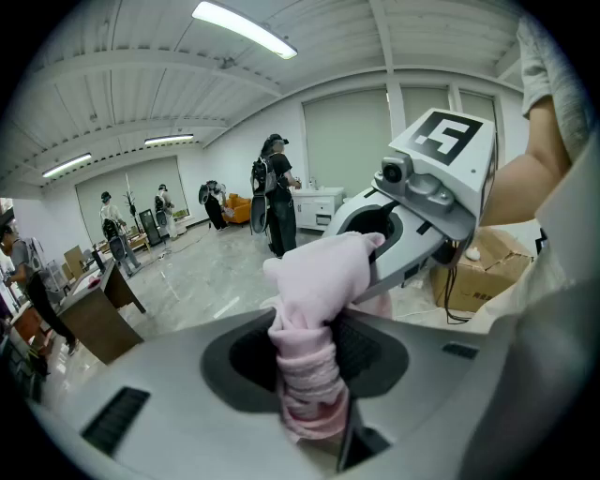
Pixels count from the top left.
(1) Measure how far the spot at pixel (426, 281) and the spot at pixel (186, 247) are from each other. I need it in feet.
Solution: roughly 14.3 feet
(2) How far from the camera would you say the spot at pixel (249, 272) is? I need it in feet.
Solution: roughly 6.0 feet
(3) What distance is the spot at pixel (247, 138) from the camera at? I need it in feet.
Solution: roughly 10.2 feet
